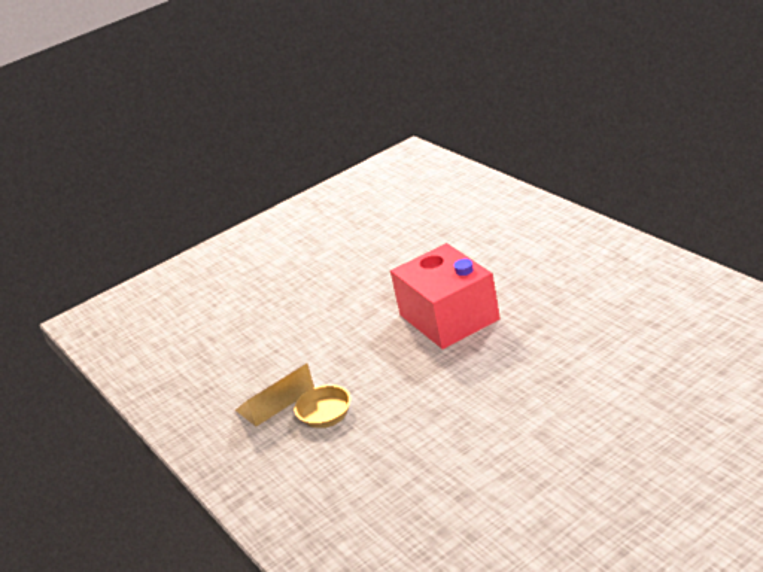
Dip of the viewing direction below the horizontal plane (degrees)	33
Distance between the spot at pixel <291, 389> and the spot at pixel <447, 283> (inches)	7
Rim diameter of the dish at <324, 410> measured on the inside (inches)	2
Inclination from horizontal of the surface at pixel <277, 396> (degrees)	90
